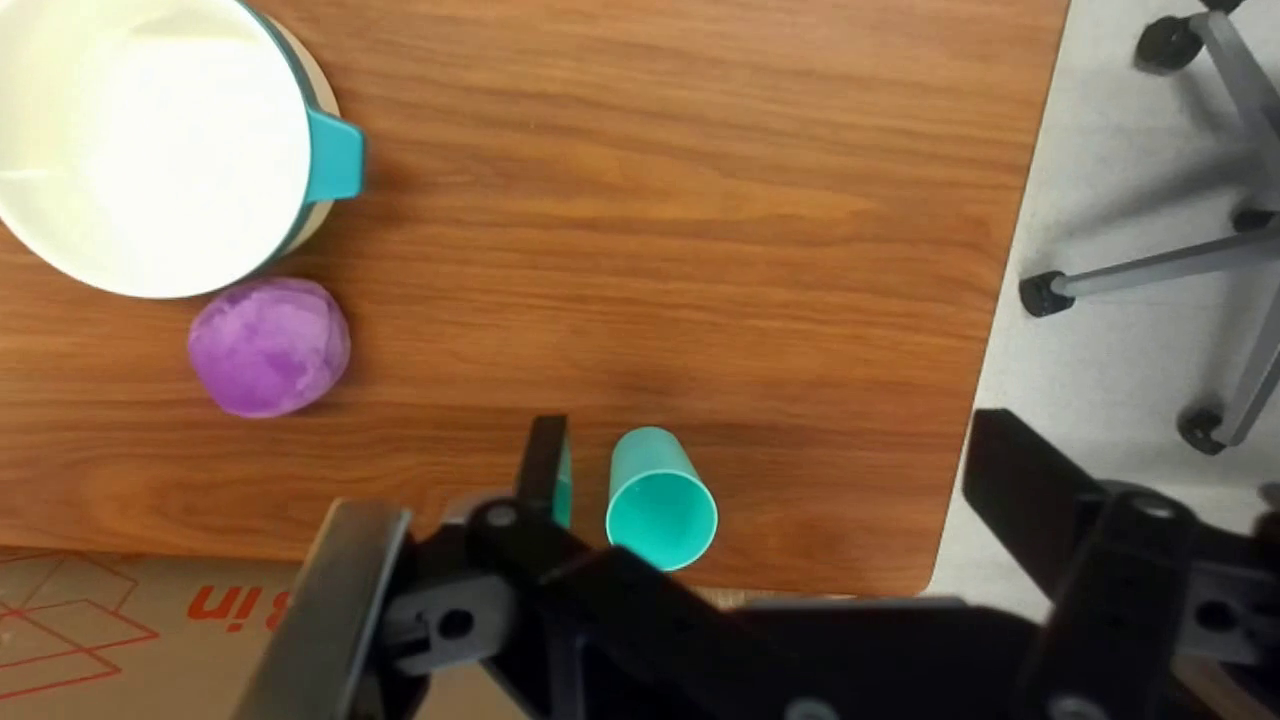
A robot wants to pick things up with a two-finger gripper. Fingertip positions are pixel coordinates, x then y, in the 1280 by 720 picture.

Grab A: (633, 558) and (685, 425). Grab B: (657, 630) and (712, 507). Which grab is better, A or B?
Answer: A

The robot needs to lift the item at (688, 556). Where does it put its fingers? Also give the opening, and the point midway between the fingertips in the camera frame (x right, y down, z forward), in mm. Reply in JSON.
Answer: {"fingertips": [[656, 424], [665, 561]], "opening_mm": 73, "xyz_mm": [8, 63, 351]}

